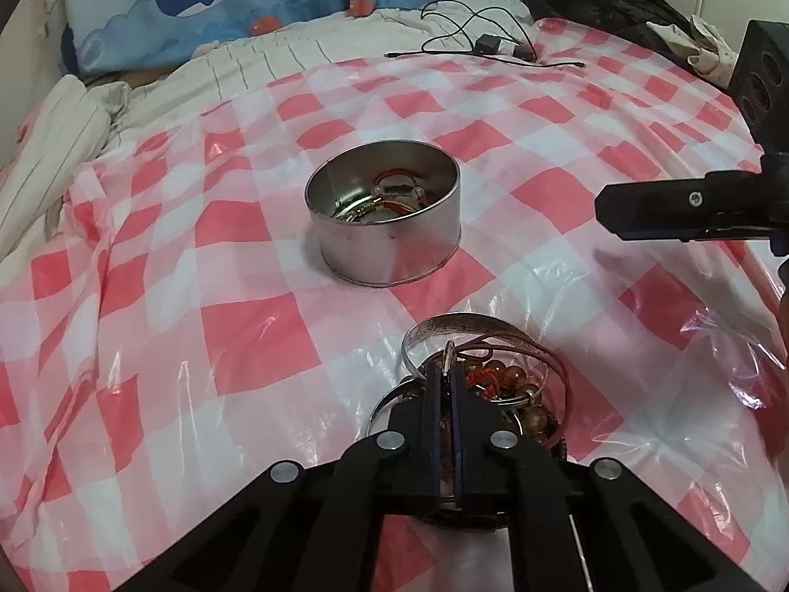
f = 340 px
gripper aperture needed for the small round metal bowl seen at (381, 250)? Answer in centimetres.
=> 8.6 centimetres
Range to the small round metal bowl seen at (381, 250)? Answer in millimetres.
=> 185 millimetres
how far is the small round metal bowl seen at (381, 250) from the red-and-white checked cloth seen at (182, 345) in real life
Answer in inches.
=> 4.9 inches
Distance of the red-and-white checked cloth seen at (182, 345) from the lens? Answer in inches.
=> 5.5 inches
